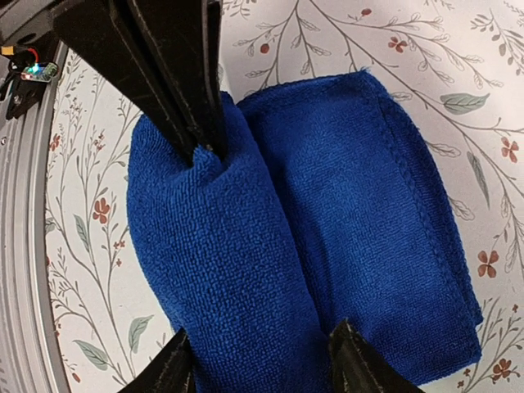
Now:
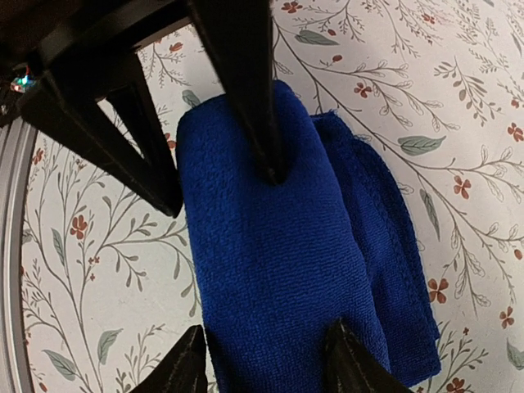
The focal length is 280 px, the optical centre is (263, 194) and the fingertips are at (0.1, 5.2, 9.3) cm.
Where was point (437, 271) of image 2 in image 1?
[487, 242]
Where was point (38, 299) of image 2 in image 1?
[66, 288]
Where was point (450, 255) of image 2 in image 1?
[500, 224]
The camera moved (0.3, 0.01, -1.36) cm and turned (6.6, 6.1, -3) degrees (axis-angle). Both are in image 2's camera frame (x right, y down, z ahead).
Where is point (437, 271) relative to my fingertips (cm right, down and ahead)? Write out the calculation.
Match in image 1: (487, 242)
Lens distortion: too large to triangulate
Depth: about 12.2 cm
Right of the camera: about 9.1 cm
Down from the camera: about 4.0 cm
Offset = (right, down, depth) - fingertips = (9.1, 4.0, 12.2) - (0.1, 5.2, 9.3) = (9.0, -1.2, 2.9) cm
Between the fingers? no
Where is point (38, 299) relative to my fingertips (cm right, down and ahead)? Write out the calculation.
Match in image 1: (66, 288)
Lens distortion: too large to triangulate
Depth: about 14.0 cm
Right of the camera: about -15.5 cm
Down from the camera: about 7.2 cm
Offset = (right, down, depth) - fingertips = (-15.5, 7.2, 14.0) - (0.1, 5.2, 9.3) = (-15.6, 2.0, 4.7) cm
Between the fingers? no
